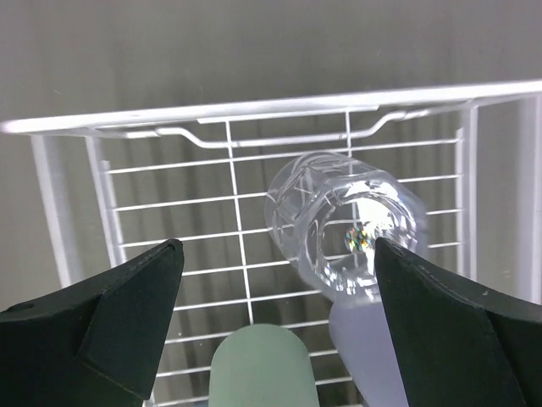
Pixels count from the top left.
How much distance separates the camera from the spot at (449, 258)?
The depth is 30.2 cm.
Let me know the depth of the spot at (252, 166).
Looks like 27.5 cm.
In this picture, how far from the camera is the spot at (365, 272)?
Maybe 16.0 cm.
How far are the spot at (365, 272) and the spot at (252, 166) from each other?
About 14.5 cm, straight-line.
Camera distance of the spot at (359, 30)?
Approximately 26.2 cm.
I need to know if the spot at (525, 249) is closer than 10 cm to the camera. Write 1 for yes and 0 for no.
0
